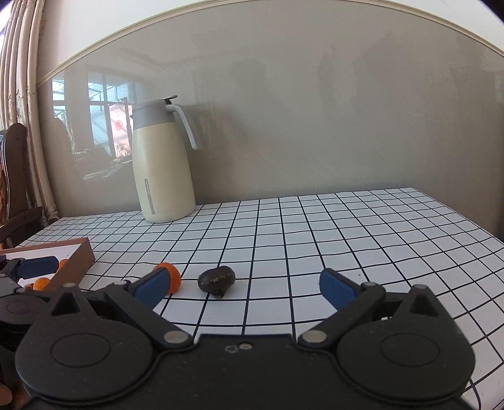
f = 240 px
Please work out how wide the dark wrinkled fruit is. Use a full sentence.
A gripper closing on the dark wrinkled fruit needs an opening of about 1.5 inches.
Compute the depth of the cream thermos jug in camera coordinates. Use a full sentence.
The picture puts the cream thermos jug at a depth of 18.4 inches.
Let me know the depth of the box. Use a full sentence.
Looking through the camera, the box is about 12.0 inches away.
